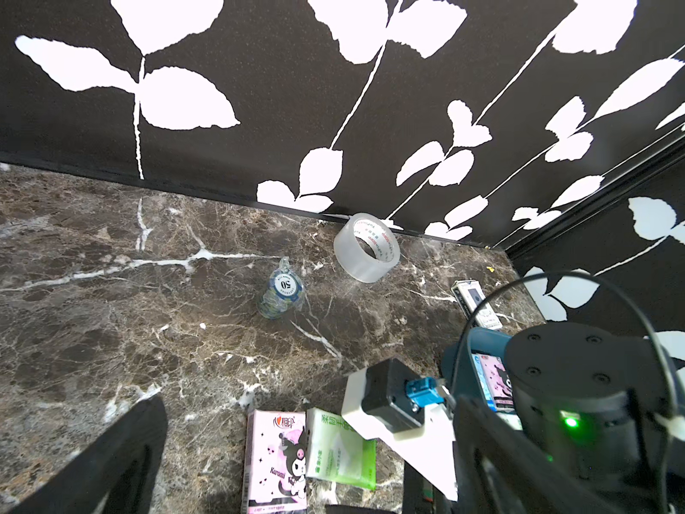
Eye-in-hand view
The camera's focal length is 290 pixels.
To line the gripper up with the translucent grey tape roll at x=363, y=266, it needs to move seventy-three millimetres to the right.
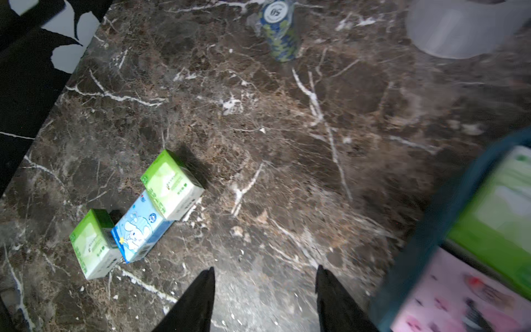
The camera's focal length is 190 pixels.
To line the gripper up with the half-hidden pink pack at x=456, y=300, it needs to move one hundred seventeen millimetres to the right.
